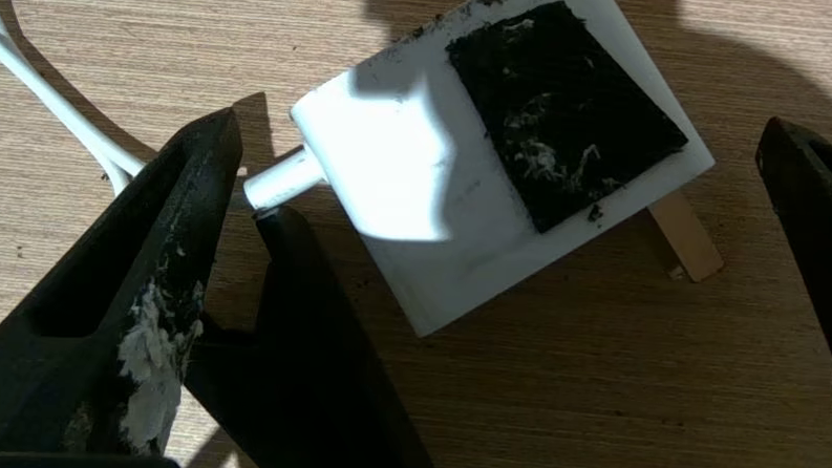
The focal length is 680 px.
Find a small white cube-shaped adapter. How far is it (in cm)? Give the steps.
Location: (399, 145)
Opposite edges: (350, 218), (642, 43)
Size in pixels = √((642 - 350)² + (218 - 43)²) = 340 px
Physical size ≈ 5.2 cm
Depth = focal length × physical size / size in pixels = 680 × 5.2 / 340 = 10.4 cm
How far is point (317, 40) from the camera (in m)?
0.135
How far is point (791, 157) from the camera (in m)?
0.085
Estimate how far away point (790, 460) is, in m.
0.124
